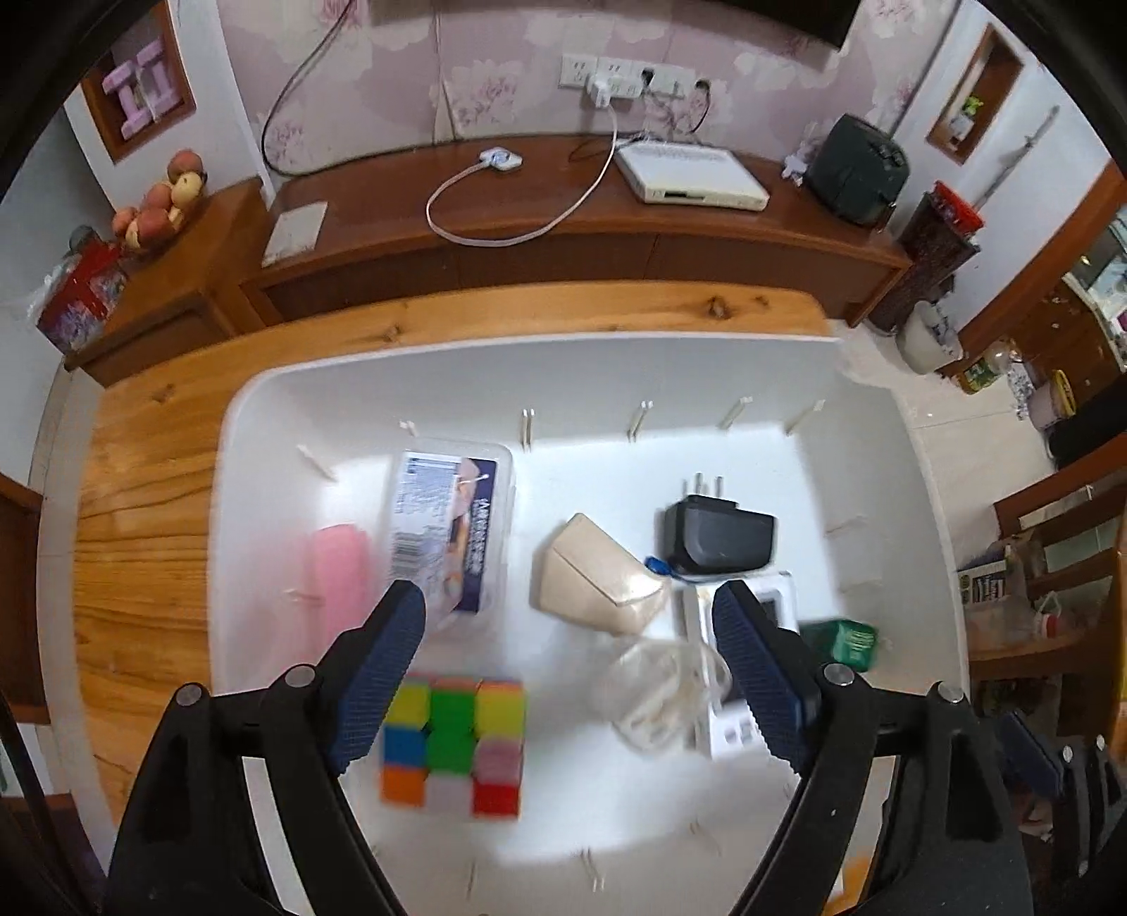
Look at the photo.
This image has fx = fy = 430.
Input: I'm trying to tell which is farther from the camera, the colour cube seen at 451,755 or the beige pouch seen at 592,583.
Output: beige pouch
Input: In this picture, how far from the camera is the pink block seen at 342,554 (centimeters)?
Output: 18.2
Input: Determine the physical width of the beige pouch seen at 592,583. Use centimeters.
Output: 5.5
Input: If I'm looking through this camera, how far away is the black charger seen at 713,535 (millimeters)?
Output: 201
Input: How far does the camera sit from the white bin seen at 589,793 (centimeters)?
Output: 17.1
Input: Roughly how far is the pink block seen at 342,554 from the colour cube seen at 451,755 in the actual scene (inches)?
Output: 4.1
